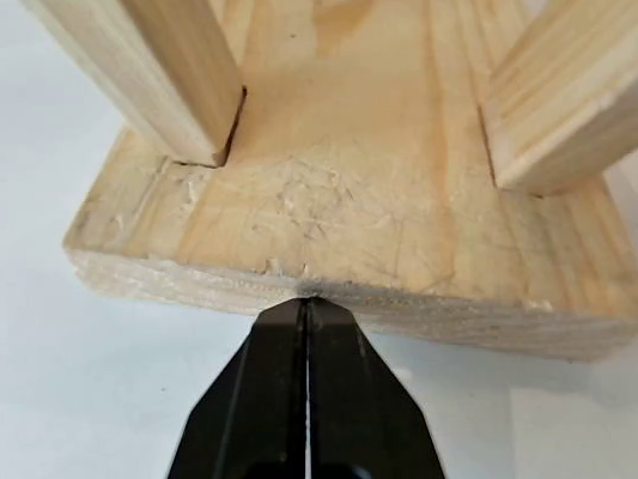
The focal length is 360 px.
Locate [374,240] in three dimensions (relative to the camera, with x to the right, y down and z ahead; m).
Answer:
(0.014, 0.000, 0.095)

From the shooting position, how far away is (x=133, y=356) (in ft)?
0.360

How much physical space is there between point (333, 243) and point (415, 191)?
0.029 metres

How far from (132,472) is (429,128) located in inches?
5.40

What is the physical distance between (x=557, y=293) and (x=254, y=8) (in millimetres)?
149

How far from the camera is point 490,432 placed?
100mm

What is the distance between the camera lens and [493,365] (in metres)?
0.110

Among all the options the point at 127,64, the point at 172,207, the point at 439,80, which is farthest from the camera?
the point at 439,80

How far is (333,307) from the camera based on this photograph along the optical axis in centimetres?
8.4

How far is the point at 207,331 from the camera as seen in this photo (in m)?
0.116

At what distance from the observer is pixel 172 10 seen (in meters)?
0.087

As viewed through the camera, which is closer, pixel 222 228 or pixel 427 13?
pixel 222 228

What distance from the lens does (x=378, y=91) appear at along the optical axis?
132 mm

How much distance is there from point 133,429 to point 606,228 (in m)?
0.146

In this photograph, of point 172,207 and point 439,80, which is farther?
point 439,80

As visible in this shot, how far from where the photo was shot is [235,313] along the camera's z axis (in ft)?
0.386

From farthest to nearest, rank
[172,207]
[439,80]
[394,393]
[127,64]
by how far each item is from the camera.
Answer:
[439,80], [172,207], [127,64], [394,393]

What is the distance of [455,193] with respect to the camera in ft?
0.362

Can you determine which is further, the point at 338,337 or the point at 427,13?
the point at 427,13

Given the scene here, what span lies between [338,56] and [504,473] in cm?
14.5

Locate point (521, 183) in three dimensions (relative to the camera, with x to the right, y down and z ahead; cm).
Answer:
(5.7, -1.5, 10.8)

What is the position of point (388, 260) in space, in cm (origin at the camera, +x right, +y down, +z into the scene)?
(1.7, 0.5, 9.2)

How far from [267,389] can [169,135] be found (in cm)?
7.9
